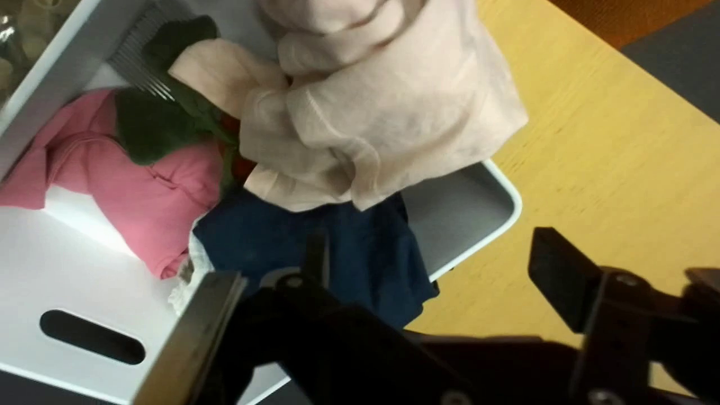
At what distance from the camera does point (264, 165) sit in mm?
293

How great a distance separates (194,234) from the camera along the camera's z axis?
376mm

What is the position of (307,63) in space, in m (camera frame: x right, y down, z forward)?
(-0.029, -0.077, 0.225)

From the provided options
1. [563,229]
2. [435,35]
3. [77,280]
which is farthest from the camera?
[563,229]

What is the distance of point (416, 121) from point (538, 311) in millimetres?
562

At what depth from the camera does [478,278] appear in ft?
1.98

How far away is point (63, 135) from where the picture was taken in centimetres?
36.3

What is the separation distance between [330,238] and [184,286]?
0.17m

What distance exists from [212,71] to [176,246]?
0.22 m

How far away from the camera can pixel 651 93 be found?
45.6cm

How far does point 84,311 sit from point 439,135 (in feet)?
1.23

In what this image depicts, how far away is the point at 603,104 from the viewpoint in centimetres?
45.7

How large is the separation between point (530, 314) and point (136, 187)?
0.59 metres

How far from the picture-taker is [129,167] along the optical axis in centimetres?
37.4

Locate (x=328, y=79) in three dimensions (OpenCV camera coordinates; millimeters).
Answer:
(-18, -66, 219)

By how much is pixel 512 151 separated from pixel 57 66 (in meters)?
0.43

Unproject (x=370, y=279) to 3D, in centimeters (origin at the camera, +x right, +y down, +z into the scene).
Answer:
(0.7, 5.8, 31.8)

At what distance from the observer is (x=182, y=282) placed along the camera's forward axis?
1.281 ft

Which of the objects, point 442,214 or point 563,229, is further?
point 563,229

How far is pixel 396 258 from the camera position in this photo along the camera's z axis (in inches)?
12.38

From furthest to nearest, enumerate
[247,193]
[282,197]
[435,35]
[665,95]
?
[665,95], [247,193], [282,197], [435,35]

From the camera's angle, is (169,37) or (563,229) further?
(563,229)

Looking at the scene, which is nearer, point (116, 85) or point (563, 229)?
point (116, 85)
